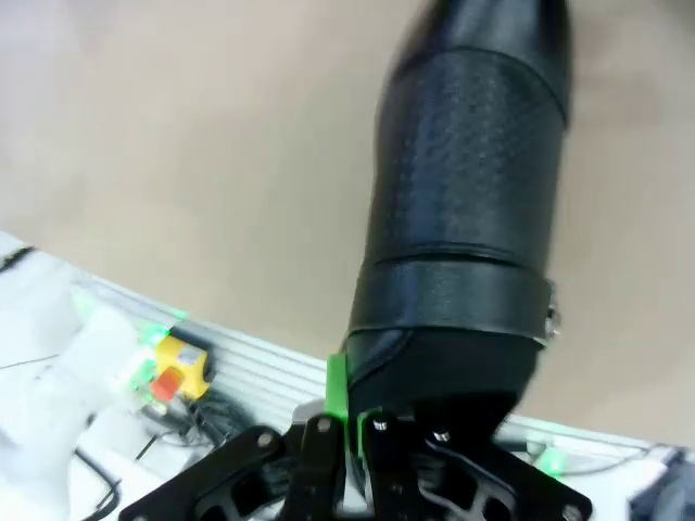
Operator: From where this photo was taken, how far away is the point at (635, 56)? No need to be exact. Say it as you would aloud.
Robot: Fourteen centimetres
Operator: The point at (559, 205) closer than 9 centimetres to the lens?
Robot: No
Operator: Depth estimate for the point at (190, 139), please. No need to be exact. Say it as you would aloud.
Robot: Twenty-four centimetres
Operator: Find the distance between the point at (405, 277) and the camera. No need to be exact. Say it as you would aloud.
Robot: Eleven centimetres
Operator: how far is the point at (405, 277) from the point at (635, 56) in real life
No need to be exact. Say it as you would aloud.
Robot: Seventeen centimetres
